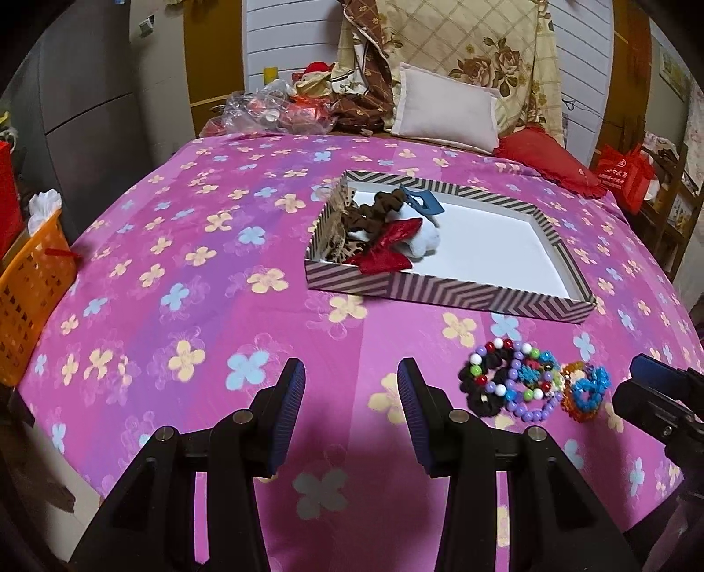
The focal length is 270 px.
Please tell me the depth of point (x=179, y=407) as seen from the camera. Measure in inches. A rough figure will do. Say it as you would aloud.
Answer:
seven inches
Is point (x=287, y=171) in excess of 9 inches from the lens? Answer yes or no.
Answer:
yes
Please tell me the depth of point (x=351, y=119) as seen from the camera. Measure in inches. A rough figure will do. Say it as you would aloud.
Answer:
thirty-one inches
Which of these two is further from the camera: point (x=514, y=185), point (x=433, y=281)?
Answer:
point (x=514, y=185)
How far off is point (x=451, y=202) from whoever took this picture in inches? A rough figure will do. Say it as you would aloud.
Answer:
fifteen inches
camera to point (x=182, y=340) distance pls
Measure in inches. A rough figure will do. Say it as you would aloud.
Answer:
nine inches
